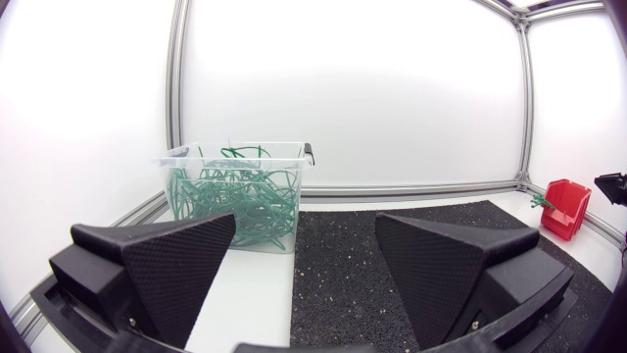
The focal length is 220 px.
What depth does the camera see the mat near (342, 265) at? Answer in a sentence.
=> The range from the camera to the mat near (342, 265) is 31.9 centimetres.
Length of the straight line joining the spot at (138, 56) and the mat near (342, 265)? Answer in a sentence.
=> The 3D distance between the spot at (138, 56) and the mat near (342, 265) comes to 62.8 centimetres.
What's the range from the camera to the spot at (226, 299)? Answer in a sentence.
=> The spot at (226, 299) sits 24.6 centimetres from the camera.
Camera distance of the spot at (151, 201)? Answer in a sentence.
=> From the look of it, the spot at (151, 201) is 46.0 centimetres from the camera.
